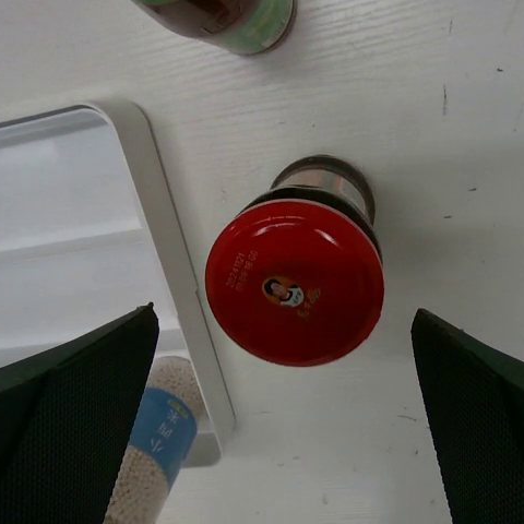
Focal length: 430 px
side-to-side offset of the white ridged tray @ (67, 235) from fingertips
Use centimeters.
16.2 centimeters to the left
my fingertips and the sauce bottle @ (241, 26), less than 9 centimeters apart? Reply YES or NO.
NO
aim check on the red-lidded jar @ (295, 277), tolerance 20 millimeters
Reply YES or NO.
YES
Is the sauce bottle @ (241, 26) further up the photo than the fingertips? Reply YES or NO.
YES
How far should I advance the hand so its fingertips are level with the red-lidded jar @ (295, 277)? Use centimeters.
~1.3 centimeters
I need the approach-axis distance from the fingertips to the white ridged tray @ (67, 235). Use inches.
~5.0 inches
